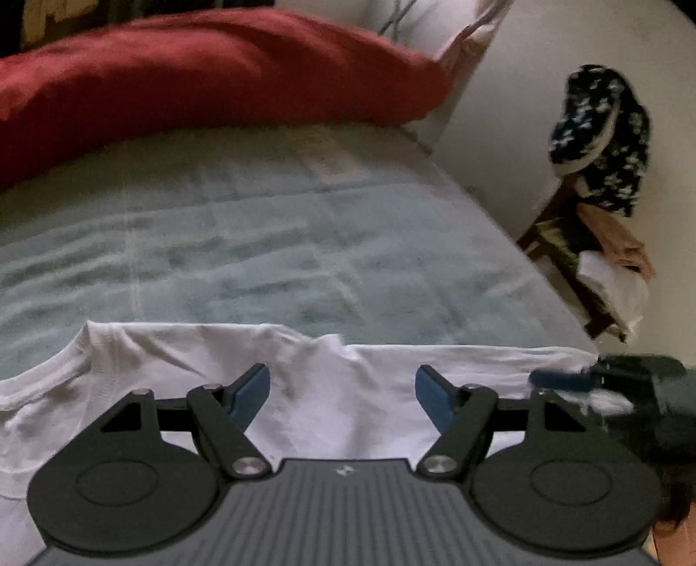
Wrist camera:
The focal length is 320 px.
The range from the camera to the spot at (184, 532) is 39mm.
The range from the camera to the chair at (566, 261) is 692mm.
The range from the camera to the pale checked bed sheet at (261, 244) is 256mm.
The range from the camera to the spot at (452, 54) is 1242mm.
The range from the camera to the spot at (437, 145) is 1522mm.
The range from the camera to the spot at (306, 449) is 165mm.
